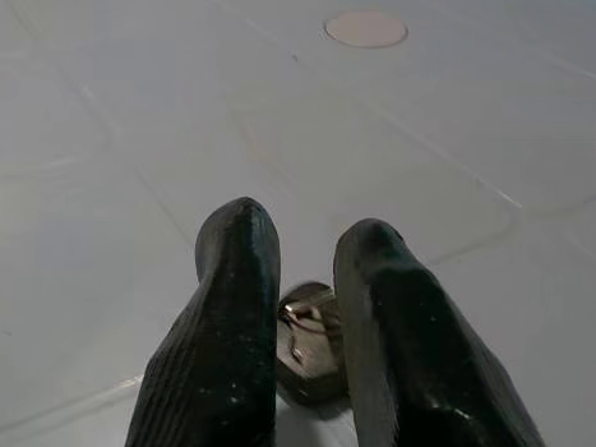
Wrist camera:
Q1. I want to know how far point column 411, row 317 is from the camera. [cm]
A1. approximately 6.9 cm

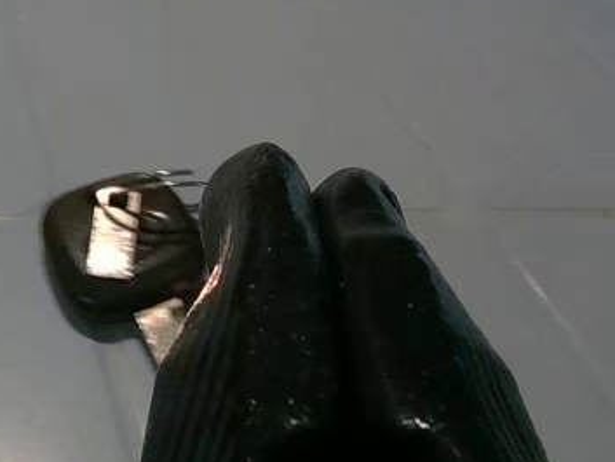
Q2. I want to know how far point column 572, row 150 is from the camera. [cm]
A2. approximately 25.6 cm

